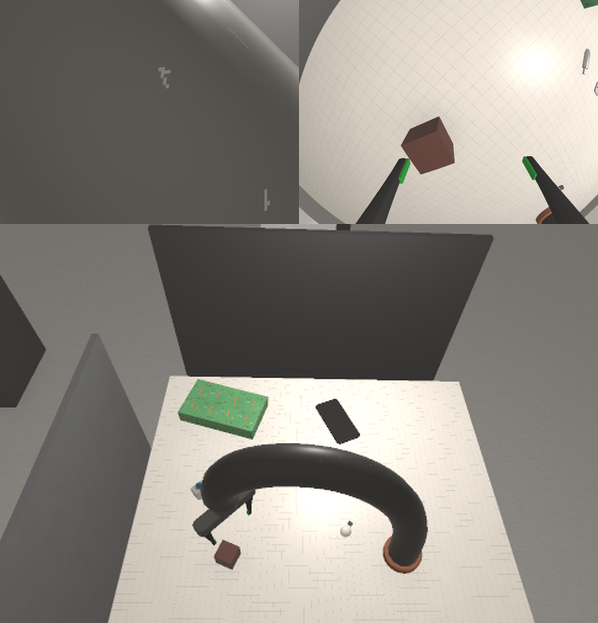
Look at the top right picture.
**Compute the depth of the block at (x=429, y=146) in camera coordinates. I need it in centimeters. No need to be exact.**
Roughly 14 cm

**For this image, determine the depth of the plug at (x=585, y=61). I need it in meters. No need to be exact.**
Roughly 0.15 m

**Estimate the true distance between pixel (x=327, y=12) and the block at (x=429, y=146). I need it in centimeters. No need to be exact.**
Roughly 44 cm

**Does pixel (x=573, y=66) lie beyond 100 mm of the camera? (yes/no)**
Yes

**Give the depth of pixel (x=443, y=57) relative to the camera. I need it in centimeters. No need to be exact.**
Roughly 16 cm

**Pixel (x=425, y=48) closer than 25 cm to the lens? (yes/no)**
Yes

